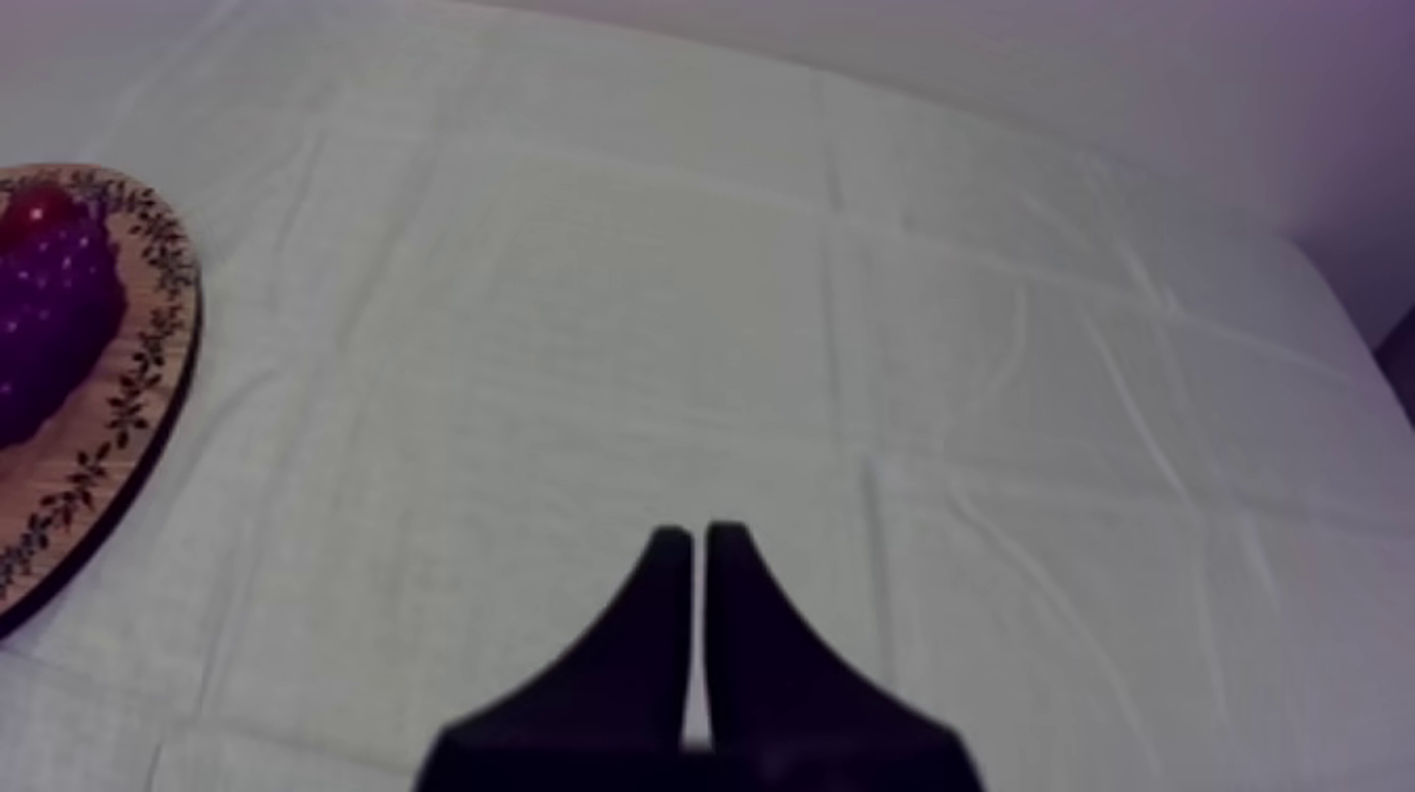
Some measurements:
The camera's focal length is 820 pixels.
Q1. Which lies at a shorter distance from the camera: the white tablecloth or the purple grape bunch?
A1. The purple grape bunch

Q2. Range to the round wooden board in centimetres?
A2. 23.9 cm

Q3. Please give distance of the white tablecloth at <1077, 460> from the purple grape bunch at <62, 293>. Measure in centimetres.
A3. 47.7 cm

